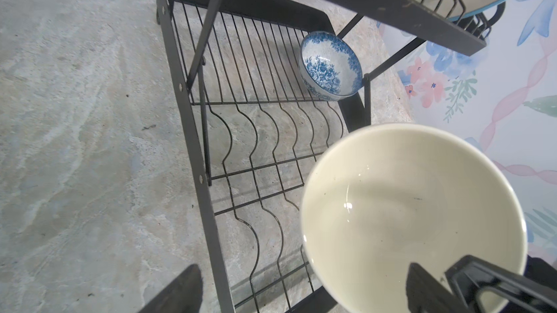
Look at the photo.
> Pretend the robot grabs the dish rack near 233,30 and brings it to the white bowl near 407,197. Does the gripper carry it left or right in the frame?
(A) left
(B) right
(B) right
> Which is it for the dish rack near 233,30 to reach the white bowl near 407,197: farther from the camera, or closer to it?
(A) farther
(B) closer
(B) closer
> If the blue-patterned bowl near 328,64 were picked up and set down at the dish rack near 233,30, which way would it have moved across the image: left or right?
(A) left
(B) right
(A) left
